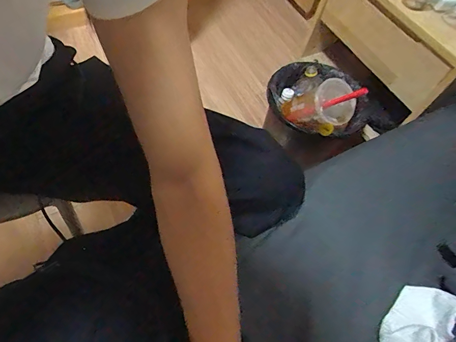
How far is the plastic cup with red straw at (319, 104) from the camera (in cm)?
78.0
